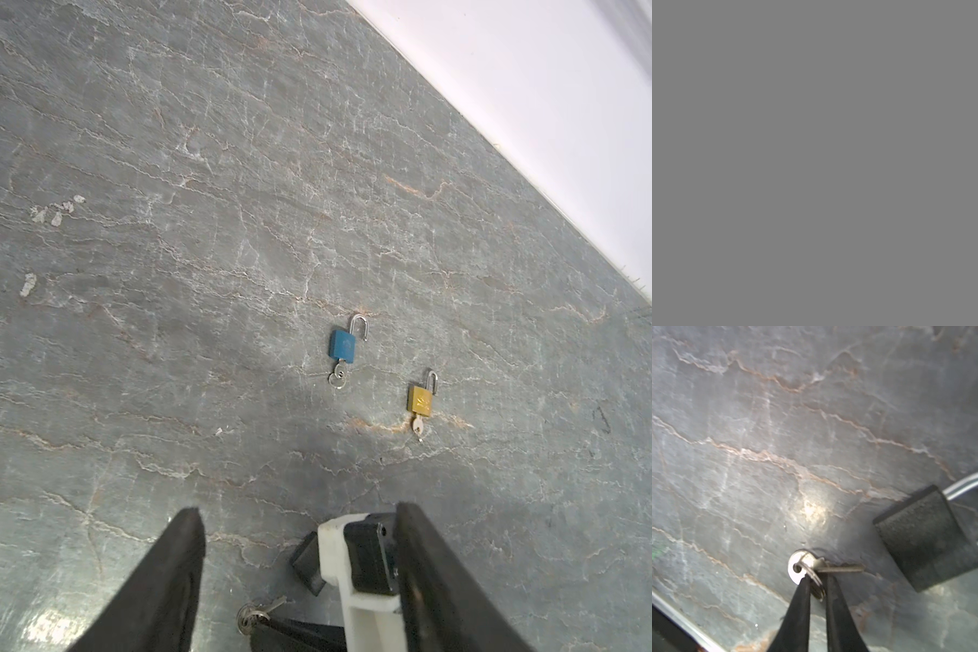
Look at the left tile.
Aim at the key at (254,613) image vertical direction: down
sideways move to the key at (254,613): 1.0 inches left
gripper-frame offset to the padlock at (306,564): 0.5 inches right / 7.6 inches down / 4.4 inches forward
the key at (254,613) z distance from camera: 10.5 inches
